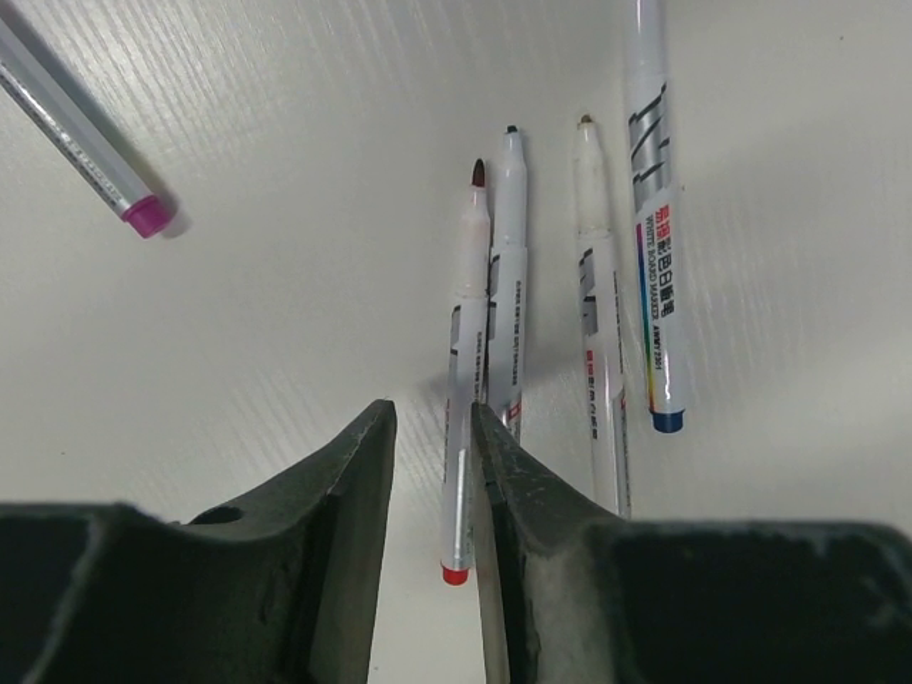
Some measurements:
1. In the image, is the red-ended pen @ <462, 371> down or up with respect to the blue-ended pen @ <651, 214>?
Down
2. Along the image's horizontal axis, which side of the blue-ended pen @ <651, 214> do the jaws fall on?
Left
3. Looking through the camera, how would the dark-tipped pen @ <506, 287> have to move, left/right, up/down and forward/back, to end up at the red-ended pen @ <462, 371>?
Left: 12 millimeters, then down: 24 millimeters, then forward: 7 millimeters
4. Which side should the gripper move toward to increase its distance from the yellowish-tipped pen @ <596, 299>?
Left
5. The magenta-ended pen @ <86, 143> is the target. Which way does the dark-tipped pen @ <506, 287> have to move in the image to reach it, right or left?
Left
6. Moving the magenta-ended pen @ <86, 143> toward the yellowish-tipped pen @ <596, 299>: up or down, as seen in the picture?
Down
